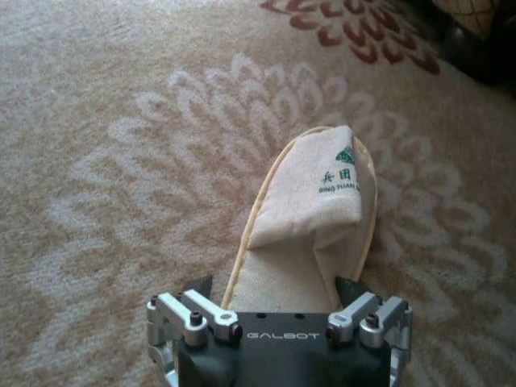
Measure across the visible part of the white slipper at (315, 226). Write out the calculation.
Actual size ≈ 10.6 cm
Edge pixels: (252, 207), (369, 243)
Size in the image = √((369 - 252)² + (243 - 207)²) = 122 px
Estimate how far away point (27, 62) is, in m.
0.32
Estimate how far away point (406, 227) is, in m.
0.27
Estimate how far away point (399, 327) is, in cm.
14.5
